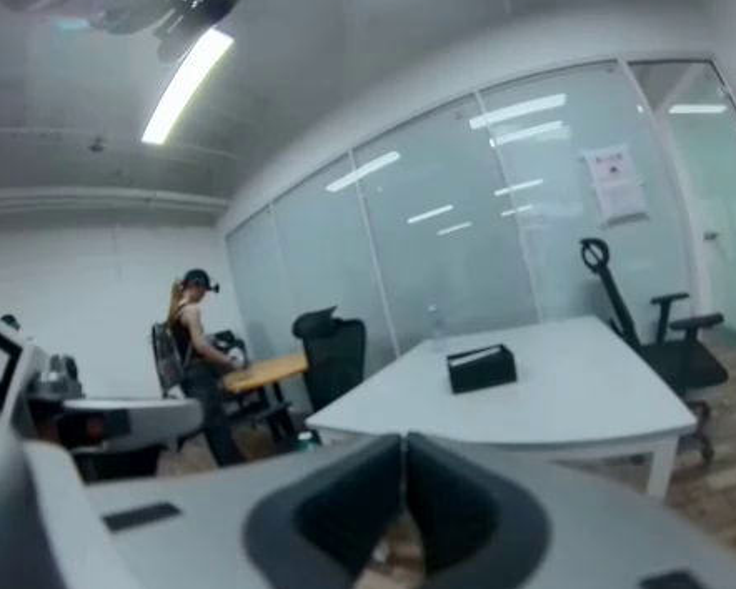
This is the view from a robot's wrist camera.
What is the depth value of the table at column 563, row 395? Use centimeters.
46 centimeters
What is the depth value of the point at column 174, row 258? Use centimeters.
301 centimeters
What is the depth value of the point at column 310, row 227? Use centimeters.
239 centimeters
